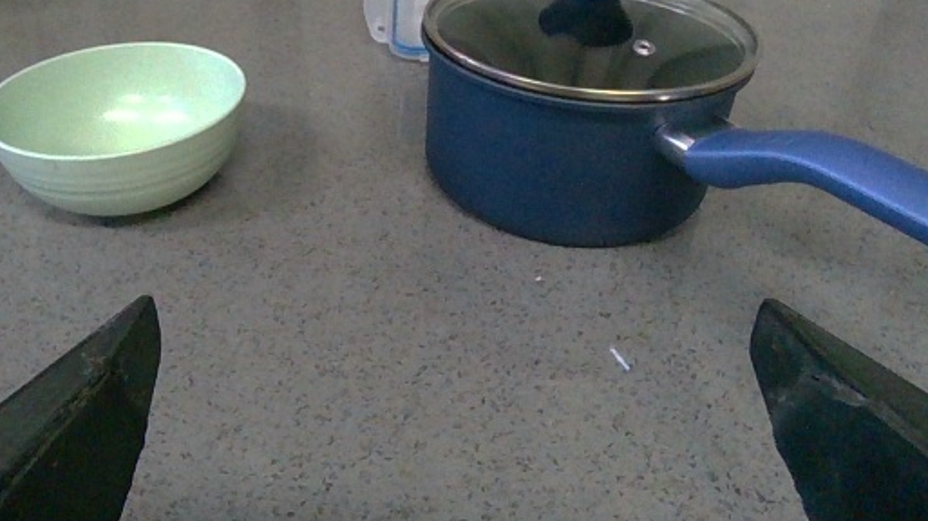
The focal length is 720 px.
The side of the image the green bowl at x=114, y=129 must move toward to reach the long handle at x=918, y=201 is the right.
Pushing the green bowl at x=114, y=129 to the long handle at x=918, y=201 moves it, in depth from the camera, closer
